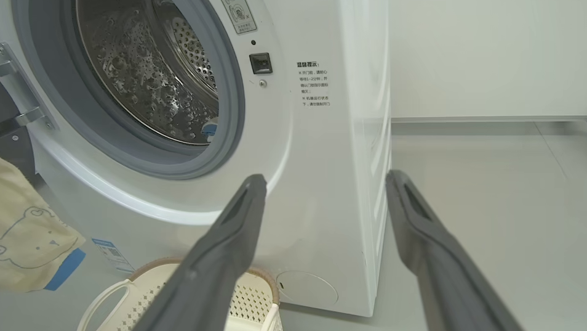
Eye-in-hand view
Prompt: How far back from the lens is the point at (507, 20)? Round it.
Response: 64cm

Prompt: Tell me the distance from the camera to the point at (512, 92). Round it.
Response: 74cm

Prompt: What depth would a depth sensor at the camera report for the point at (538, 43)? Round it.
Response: 65cm

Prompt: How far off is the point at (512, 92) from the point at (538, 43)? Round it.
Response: 14cm

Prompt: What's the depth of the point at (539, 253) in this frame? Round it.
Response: 56cm

